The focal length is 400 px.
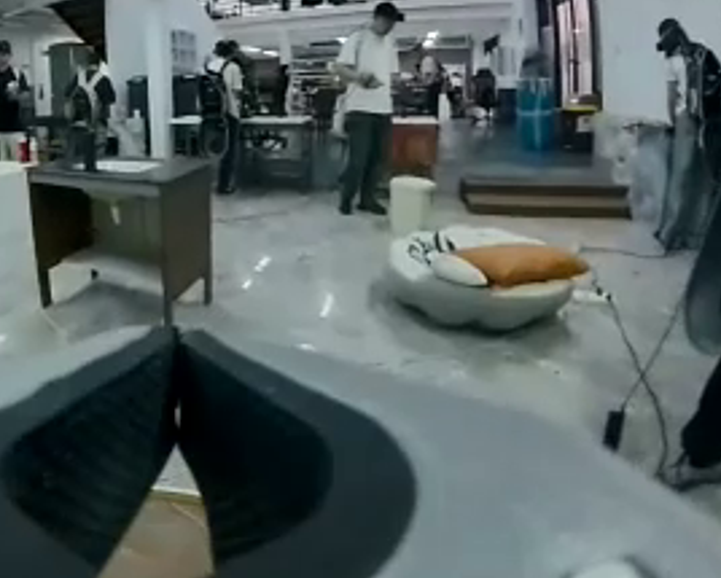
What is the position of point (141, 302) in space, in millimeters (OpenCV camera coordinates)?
(-1095, 133, 1981)

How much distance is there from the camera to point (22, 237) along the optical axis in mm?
2277

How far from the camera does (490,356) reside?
1.960 m

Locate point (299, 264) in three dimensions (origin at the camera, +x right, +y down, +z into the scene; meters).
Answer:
(-0.369, -0.144, 2.660)

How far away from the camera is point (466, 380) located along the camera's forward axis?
5.929 feet

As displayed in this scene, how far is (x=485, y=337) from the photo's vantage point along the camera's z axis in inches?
82.27

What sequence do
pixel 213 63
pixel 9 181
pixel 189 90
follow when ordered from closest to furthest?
pixel 9 181, pixel 213 63, pixel 189 90

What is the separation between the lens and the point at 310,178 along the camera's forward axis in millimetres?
4312

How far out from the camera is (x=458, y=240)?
2.267 meters

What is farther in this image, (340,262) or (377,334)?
(340,262)

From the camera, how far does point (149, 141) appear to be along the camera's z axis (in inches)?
166.09

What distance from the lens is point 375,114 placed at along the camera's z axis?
323.5 centimetres

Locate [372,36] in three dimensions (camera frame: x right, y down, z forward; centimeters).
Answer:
(23.3, -193.4, 295.7)

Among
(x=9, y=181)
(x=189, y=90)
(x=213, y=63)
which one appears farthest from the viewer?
(x=189, y=90)

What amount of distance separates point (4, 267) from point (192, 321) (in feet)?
4.509

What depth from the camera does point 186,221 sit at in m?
1.643

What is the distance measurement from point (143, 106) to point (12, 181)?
8.658ft

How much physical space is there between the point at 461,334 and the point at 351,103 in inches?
81.32

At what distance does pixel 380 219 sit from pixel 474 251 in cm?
164.3

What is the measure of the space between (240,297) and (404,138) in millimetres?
2437

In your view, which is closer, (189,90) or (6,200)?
(6,200)

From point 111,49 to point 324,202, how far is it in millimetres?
3424

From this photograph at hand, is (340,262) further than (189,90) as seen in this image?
No
